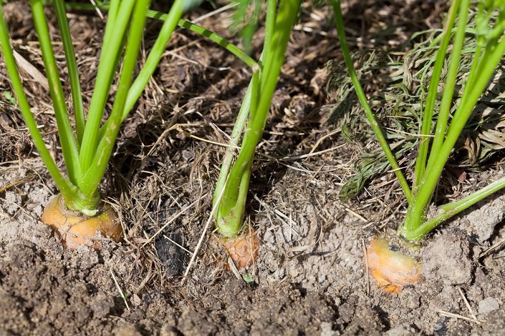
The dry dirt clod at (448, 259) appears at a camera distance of 39.8 cm.
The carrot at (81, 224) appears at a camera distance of 39.3 cm.
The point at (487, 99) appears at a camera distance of 40.3 cm.
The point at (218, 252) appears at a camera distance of 41.0 cm.
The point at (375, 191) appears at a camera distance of 42.0 cm.
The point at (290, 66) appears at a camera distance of 49.8 cm.
